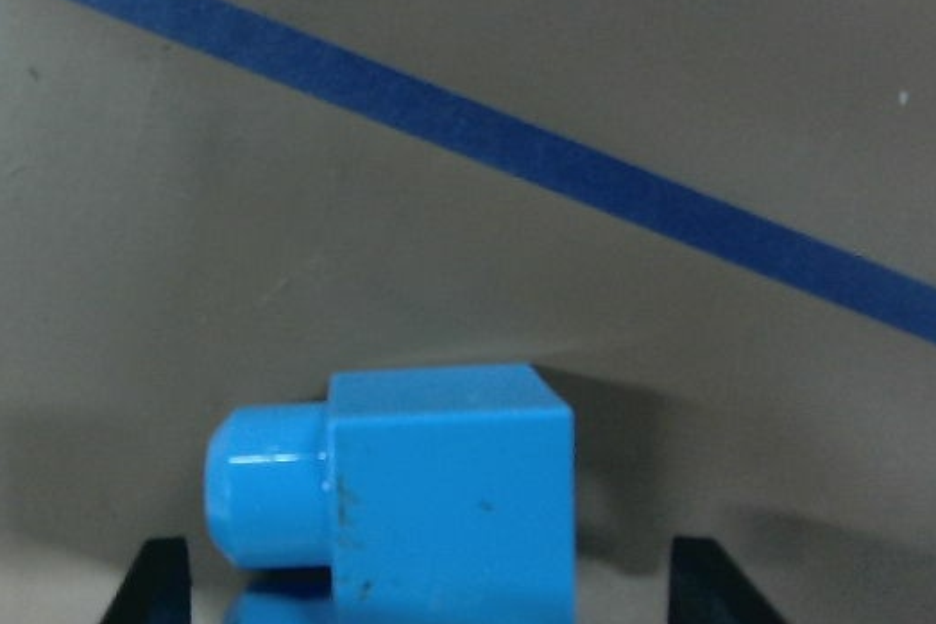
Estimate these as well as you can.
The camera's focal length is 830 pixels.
Operator: Compute the depth of the brick at x=421, y=526 in camera coordinates.
A: 4.7 inches B: 19.4 inches C: 9.5 inches
Robot: A
Operator: What lateral offset separates the brick at x=421, y=526 from the gripper's fingertips? Give it in inches.
Robot: Left by 0.2 inches
